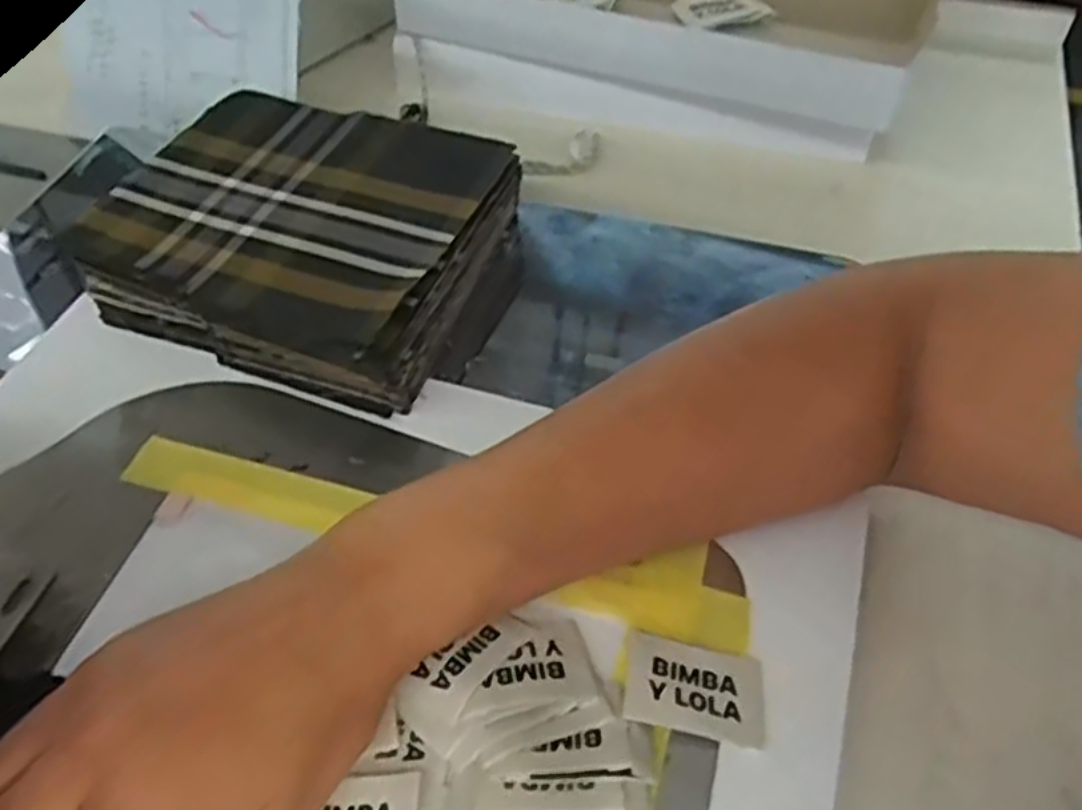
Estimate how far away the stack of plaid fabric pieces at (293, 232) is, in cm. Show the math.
Endpoints: (91, 206), (454, 323)
Physical size ≈ 19.2 cm
Size in the image = √((454 − 91)² + (323 − 206)²) = 381 px
Focal length ≈ 880 px
Depth = focal length × physical size / size in the image = 880 × 19.2 / 381 = 44.3 cm
